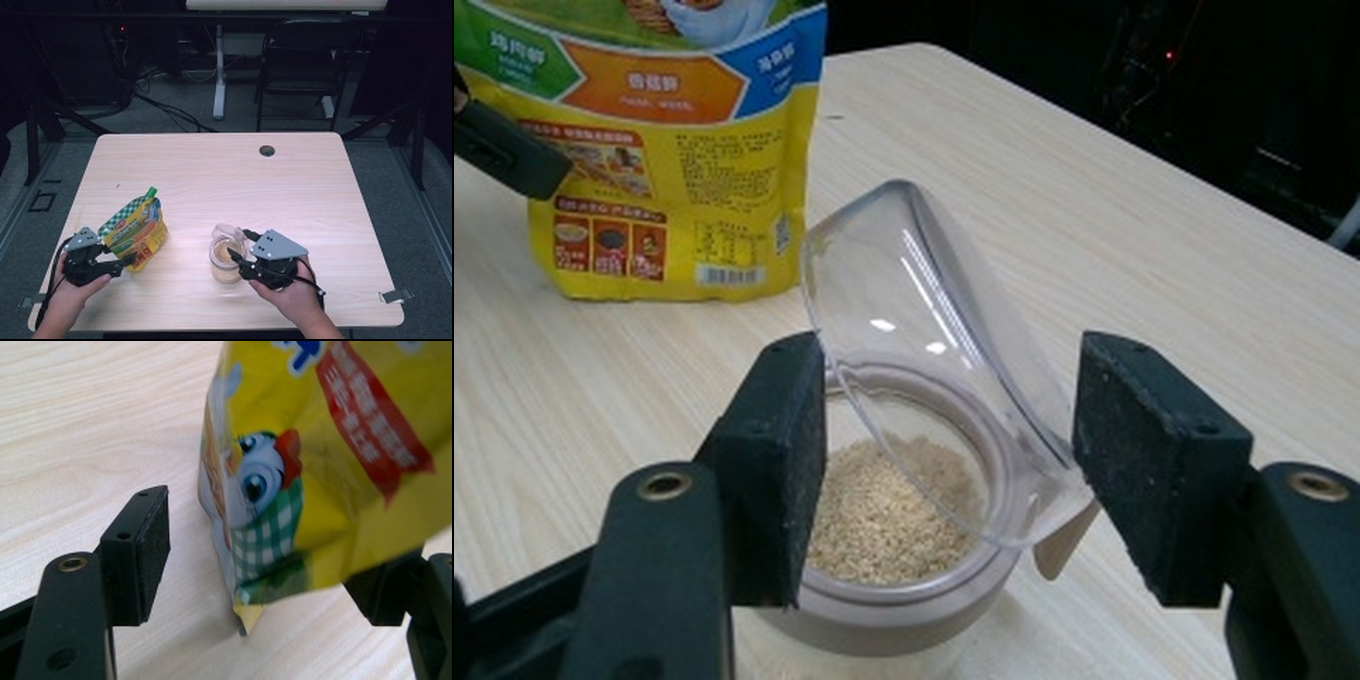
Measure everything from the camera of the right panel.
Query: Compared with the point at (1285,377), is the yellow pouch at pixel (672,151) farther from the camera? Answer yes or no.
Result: No
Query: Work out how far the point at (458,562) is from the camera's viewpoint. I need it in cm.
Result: 20.6 cm
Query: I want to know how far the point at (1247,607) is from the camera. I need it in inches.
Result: 2.7 in
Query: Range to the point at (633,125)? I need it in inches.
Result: 10.1 in
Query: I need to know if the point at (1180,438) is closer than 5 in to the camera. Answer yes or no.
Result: Yes
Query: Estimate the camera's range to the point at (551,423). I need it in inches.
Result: 9.9 in
